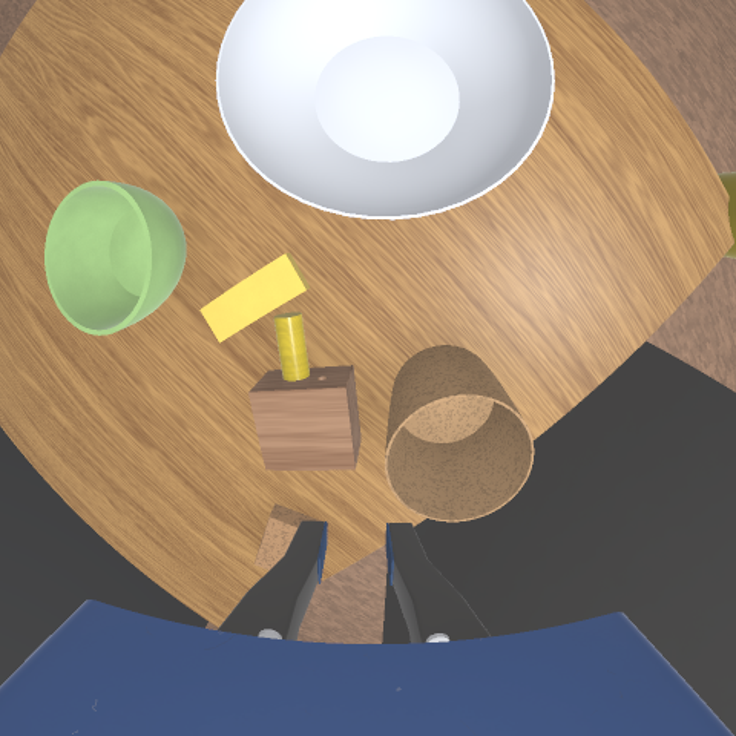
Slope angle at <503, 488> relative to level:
90°
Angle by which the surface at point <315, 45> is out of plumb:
44°
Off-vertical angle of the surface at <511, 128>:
30°
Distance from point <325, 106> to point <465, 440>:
28 centimeters
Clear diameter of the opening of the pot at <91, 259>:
10 centimeters
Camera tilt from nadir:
20°
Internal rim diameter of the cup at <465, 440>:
8 centimeters
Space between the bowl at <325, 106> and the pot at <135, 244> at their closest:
8 centimeters
